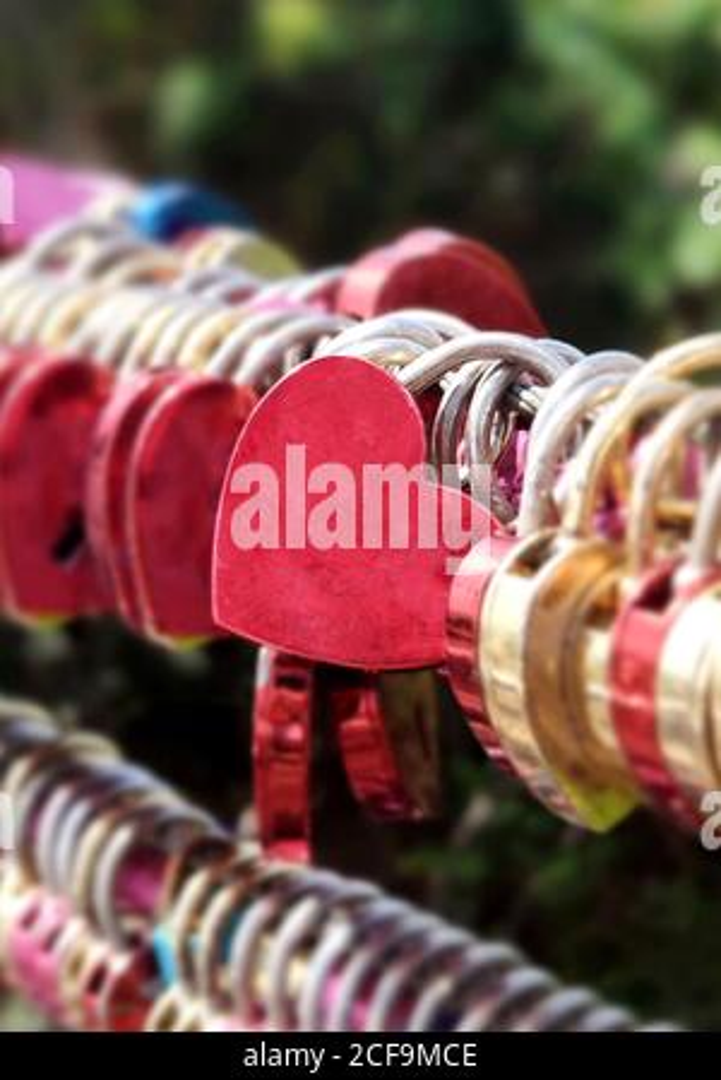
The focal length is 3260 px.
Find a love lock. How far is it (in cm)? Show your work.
Location: (556, 633)
Edges: (546, 802), (609, 407)
Span in the image = sqrt((609 - 546)^2 + (802 - 407)^2) = 400 px
Real span: about 5.8 cm
Depth = focal length * real span / span in the image = 3260 * 5.8 / 400 = 47.3 cm
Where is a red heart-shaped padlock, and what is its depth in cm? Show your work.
Location: (366, 537)
Edges: (320, 359), (356, 665)
Span in the image = sqrt((356 - 320)^2 + (665 - 359)^2) = 308 px
Real span: about 4.7 cm
Depth = focal length * real span / span in the image = 3260 * 4.7 / 308 = 49.7 cm
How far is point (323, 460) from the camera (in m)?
0.503
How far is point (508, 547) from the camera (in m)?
0.486
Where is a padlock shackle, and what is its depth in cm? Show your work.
Location: (565, 429)
Edges: (517, 535), (606, 354)
Span in the image = sqrt((606 - 517)^2 + (535 - 354)^2) = 202 px
Real span: about 3.0 cm
Depth = focal length * real span / span in the image = 3260 * 3.0 / 202 = 48.4 cm
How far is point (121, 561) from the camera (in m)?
0.623
